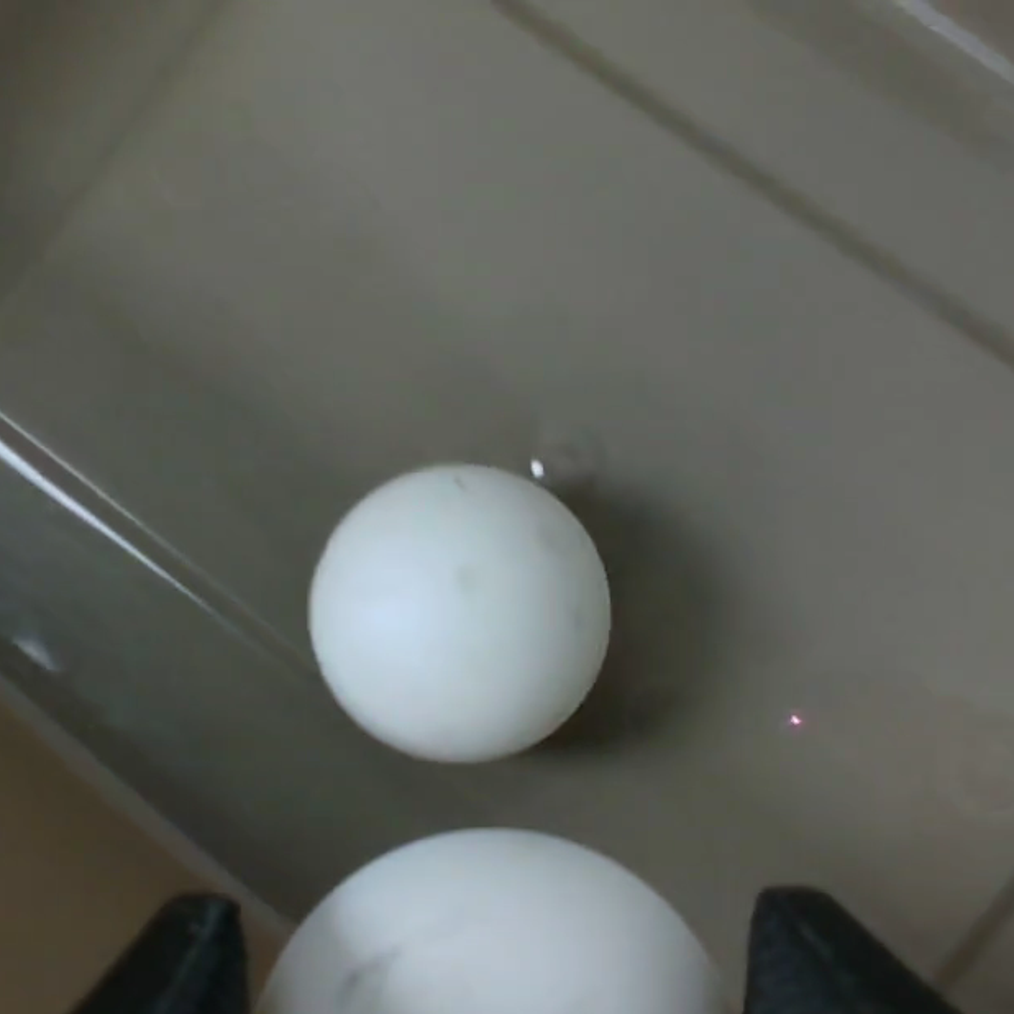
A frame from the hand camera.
Test: the ball at (458, 588) width greater than 1 inch?
Yes.

